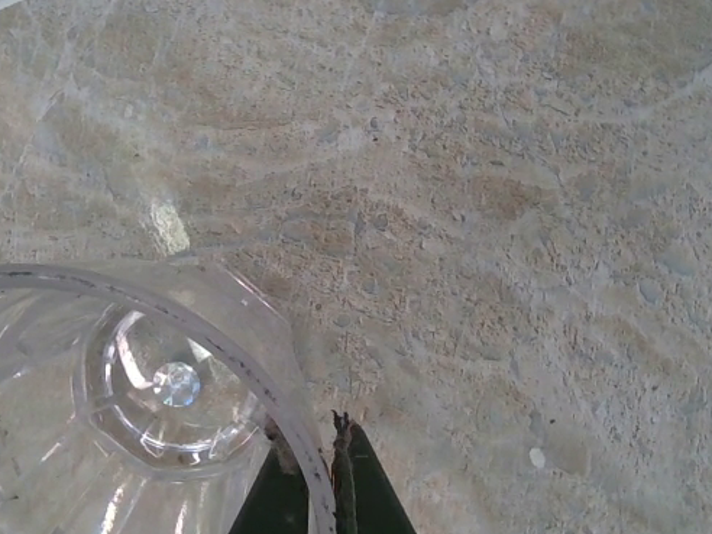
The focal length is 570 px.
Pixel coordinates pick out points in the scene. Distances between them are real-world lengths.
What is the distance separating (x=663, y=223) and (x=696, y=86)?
0.039 metres

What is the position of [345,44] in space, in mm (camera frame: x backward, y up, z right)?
(-160, 63, -3)

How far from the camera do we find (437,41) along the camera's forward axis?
0.527 ft

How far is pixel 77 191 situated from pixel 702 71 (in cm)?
18.1

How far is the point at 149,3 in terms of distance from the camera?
156 millimetres

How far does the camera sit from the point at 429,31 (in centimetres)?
16.0

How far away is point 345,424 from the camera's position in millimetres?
167

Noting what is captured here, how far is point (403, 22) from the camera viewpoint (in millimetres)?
160

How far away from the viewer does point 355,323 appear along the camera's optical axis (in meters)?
0.166

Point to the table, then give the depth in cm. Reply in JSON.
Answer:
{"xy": [546, 203], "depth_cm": 16.5}

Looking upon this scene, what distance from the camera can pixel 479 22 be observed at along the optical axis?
0.527 feet

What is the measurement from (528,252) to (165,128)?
110mm

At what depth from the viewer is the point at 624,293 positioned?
16.8 centimetres

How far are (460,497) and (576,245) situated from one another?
8.1 centimetres

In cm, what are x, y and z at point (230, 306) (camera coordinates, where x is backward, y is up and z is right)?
(-16.1, -1.1, -3.6)

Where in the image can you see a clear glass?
(70, 450)
